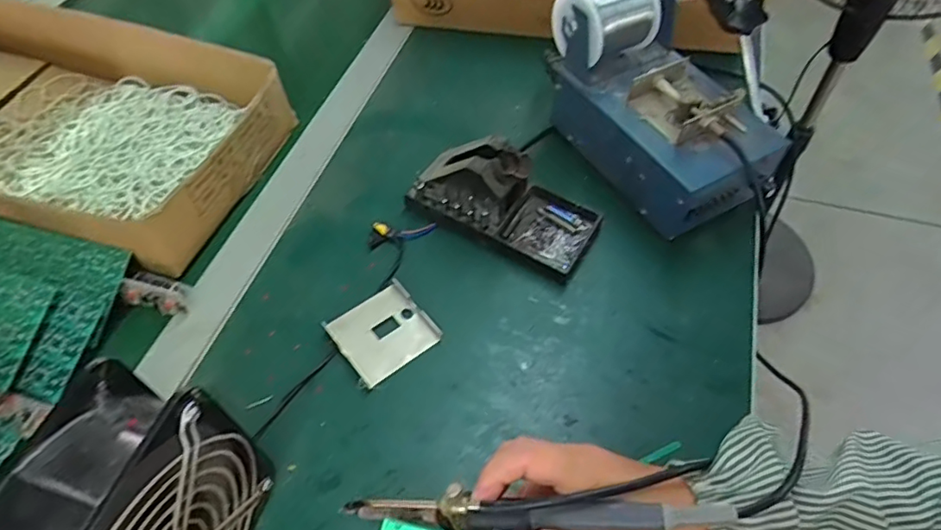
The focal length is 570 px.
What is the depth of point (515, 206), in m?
0.450
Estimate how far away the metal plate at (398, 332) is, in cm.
44.5
